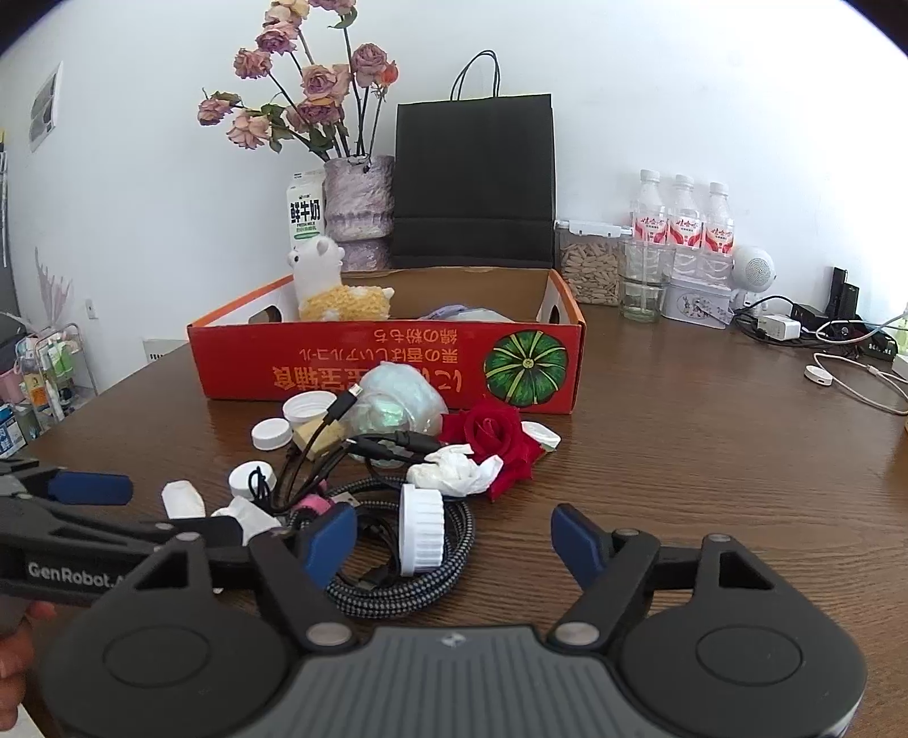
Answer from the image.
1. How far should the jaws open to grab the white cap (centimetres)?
1.9 cm
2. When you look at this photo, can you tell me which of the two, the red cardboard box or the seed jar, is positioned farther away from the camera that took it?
the seed jar
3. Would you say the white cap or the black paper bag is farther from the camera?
the black paper bag
